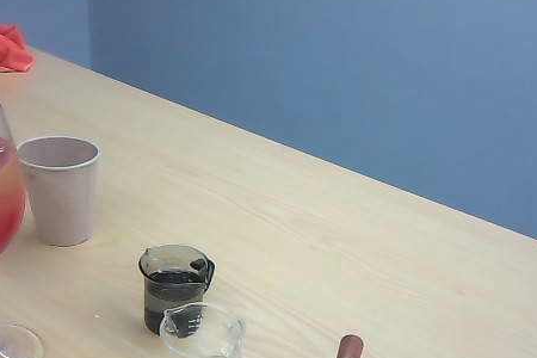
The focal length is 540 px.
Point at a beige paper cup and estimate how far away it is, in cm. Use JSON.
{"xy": [54, 174], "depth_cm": 50.5}
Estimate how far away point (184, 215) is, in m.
0.644
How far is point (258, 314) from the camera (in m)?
0.513
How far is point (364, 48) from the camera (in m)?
1.460
